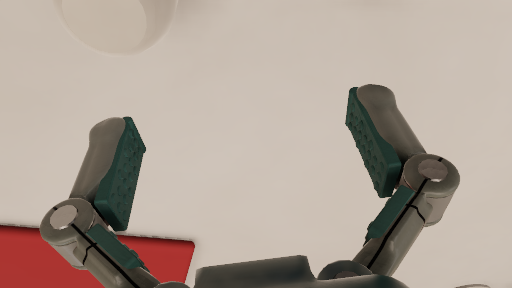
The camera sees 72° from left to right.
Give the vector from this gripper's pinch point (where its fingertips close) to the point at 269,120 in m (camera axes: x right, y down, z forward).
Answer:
(0.018, -0.015, 0.236)

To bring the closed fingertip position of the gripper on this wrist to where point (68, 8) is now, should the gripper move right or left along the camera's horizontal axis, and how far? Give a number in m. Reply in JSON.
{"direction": "left", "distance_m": 0.087}

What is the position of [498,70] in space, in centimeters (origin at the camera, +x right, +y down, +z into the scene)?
(22.7, -6.9, 33.0)

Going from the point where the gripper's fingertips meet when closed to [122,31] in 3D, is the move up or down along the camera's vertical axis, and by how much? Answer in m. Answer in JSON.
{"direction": "up", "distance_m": 0.049}

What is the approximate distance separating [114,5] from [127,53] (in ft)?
0.091

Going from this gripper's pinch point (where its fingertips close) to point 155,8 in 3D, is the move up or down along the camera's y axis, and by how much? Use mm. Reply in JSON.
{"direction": "up", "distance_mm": 60}

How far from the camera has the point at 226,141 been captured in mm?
373

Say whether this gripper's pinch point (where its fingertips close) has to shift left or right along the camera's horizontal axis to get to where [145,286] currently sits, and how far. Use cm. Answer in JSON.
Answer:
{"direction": "left", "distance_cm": 2.0}

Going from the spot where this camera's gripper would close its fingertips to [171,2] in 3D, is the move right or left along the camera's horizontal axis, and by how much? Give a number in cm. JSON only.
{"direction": "left", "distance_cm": 4.1}

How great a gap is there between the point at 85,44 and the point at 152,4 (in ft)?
0.143

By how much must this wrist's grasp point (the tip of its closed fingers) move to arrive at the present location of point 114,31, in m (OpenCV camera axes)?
(-0.068, -0.049, 0.062)

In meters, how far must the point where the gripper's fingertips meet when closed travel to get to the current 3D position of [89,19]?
0.111

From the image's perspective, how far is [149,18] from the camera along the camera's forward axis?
0.588 feet

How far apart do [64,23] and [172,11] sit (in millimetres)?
55

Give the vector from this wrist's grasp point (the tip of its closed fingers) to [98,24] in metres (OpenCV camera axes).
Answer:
(-0.075, -0.051, 0.059)

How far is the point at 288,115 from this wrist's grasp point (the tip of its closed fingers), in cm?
23.7

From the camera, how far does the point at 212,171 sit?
0.405m

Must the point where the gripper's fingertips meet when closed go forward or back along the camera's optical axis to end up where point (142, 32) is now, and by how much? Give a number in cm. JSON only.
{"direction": "forward", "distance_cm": 6.3}

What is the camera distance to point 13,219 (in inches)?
17.59

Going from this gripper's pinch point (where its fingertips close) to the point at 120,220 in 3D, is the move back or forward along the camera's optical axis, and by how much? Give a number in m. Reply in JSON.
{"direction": "back", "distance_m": 0.022}
